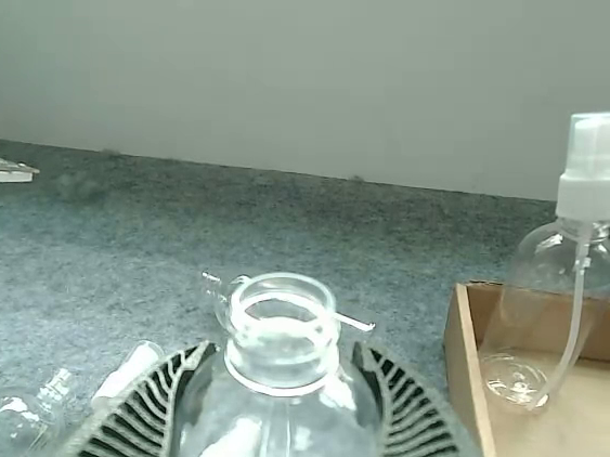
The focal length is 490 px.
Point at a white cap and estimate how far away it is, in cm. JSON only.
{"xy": [584, 181], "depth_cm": 19.5}
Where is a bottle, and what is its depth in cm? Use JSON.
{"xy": [302, 428], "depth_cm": 11.1}
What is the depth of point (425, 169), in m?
0.445
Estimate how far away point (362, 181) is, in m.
0.461
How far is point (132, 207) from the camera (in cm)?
41.5
